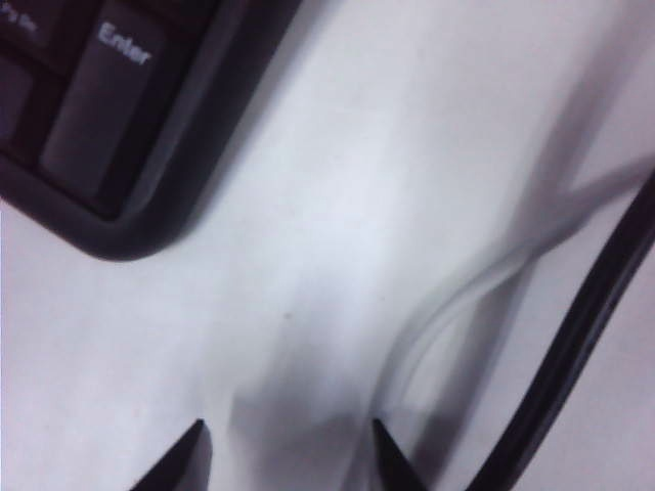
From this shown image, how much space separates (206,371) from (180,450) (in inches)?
1.14

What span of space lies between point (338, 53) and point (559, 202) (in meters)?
0.056

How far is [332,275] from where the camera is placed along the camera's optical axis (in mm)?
105

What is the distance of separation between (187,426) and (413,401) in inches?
2.13

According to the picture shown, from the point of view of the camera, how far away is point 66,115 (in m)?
0.087

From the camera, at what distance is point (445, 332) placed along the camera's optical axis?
4.07 inches

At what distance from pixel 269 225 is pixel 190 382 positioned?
0.042 meters

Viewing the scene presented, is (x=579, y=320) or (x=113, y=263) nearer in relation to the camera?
(x=579, y=320)

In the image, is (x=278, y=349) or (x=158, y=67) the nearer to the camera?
(x=158, y=67)

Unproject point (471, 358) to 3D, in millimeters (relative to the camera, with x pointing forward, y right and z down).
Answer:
(103, 31, 25)

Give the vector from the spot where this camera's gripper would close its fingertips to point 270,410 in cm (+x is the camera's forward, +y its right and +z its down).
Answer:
(1.4, -0.6, 0.2)

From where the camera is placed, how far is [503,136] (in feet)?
0.321

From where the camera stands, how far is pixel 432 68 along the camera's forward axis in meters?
0.098

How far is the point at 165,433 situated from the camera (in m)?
0.113

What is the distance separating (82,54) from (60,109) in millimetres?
11

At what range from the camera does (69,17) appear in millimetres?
83

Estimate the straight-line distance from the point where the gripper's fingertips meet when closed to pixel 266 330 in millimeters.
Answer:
22

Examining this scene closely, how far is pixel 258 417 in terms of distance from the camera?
110mm

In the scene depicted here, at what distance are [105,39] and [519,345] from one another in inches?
3.99

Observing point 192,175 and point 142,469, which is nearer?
point 192,175

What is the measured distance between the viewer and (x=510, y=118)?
9.7cm

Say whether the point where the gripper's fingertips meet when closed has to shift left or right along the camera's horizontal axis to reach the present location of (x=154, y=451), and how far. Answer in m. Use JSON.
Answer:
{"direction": "left", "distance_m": 0.035}

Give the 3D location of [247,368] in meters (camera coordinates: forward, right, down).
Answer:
(0.109, -0.020, 0.029)

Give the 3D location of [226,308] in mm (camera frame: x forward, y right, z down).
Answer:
(108, -25, 15)
